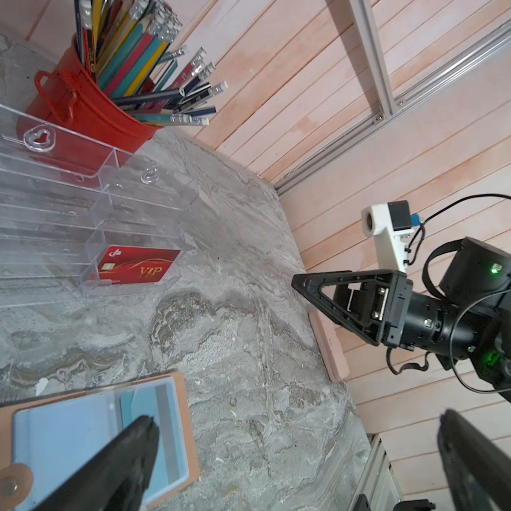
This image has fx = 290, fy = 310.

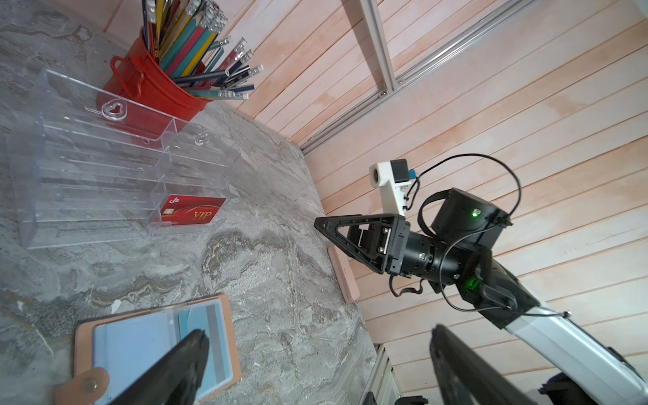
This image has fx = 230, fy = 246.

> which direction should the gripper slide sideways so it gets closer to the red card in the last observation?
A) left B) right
A) left
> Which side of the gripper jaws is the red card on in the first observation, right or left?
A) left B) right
A) left
